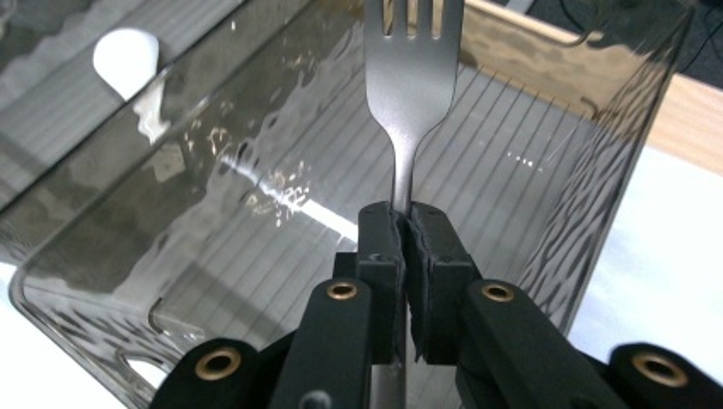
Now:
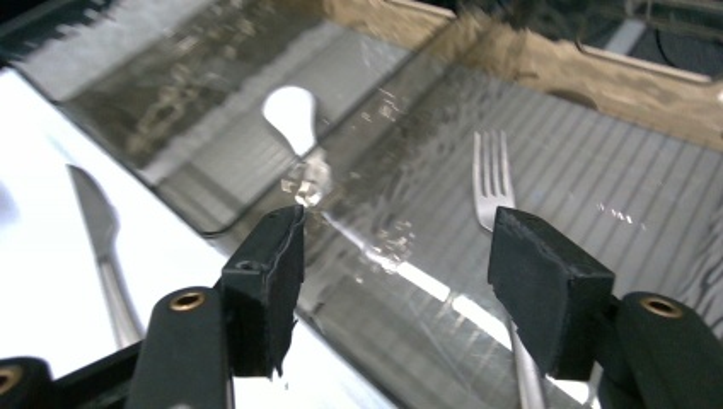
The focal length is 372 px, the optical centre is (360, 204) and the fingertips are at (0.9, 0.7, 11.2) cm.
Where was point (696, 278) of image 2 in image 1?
[542, 248]
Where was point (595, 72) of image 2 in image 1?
[473, 25]
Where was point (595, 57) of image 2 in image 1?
[472, 8]
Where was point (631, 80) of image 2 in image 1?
[502, 35]
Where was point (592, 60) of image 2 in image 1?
[471, 12]
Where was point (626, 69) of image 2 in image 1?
[499, 23]
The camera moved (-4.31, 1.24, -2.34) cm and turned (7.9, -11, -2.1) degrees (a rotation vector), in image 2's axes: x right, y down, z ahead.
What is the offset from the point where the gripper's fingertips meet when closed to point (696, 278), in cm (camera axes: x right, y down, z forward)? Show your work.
Match in image 1: (542, 248)
Lens distortion: small
Without the rotation = (542, 248) rotated by (-7.9, 11, 2.1) degrees = (646, 320)
Disparity in x = 646 - 696 = -50 px
Pixels from centre = 646 - 360 = 286 px
Depth = (focal length · move right - pixels from centre · move ahead) / disparity = (372 · (-4.31) - 286 · (-2.34)) / (-50) = (-1603.32 - (-669.24)) / (-50) = -934.08 / (-50) = 18.7 cm
Right of the camera ≈ 17.1 cm
Down from the camera ≈ 3.7 cm
Offset = (right, down, depth) - fingertips = (17.1, 3.7, 18.7) - (0.9, 0.7, 11.2) = (16.2, 3.0, 7.5) cm
Between the fingers? no
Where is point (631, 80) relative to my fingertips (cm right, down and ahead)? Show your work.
Match in image 1: (502, 35)
Lens distortion: small
Without the rotation = (502, 35) rotated by (-7.9, 11, 2.1) degrees = (587, 87)
Disparity in x = 587 - 631 = -44 px
Pixels from centre = 587 - 360 = 227 px
Depth = (focal length · move right - pixels from centre · move ahead) / disparity = (372 · (-4.31) - 227 · (-2.34)) / (-44) = (-1603.32 - (-531.18)) / (-44) = -1072.14 / (-44) = 24.4 cm
Right of the camera ≈ 18.0 cm
Down from the camera ≈ -8.2 cm
Offset = (right, down, depth) - fingertips = (18.0, -8.2, 24.4) - (0.9, 0.7, 11.2) = (17.1, -8.9, 13.2) cm
Between the fingers? no
